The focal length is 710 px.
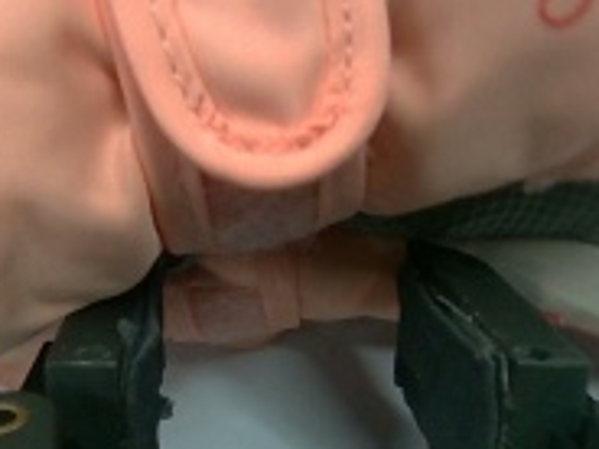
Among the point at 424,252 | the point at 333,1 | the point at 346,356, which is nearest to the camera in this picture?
the point at 333,1

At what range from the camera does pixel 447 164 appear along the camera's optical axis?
7.6 cm

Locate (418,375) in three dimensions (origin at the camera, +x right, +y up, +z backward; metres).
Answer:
(0.015, -0.019, -0.092)

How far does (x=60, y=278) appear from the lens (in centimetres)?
7.5

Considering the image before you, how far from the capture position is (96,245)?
0.240 feet

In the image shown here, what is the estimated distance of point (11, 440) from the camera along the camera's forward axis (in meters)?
0.06

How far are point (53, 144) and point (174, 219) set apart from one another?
0.048 ft

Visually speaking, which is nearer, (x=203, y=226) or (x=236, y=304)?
(x=203, y=226)

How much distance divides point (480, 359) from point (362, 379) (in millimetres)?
62

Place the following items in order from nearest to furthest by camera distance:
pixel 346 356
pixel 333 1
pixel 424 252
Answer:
pixel 333 1 < pixel 424 252 < pixel 346 356

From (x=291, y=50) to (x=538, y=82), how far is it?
36mm

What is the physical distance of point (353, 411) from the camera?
13.1 centimetres

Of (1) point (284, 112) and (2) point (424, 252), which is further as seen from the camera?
(2) point (424, 252)

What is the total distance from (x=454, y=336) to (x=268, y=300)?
3.5 cm

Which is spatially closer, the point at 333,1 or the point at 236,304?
the point at 333,1

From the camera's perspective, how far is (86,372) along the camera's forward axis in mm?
69

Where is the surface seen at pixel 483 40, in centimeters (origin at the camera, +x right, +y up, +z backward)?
(2.0, 2.1, -8.3)

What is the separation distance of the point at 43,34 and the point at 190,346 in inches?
3.30

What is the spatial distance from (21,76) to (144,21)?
1.4 cm

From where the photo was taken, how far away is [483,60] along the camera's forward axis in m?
0.08

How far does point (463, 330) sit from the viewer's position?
8.1 cm

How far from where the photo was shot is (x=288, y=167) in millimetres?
66

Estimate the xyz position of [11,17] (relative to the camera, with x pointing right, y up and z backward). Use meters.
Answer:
(-0.027, 0.019, -0.064)
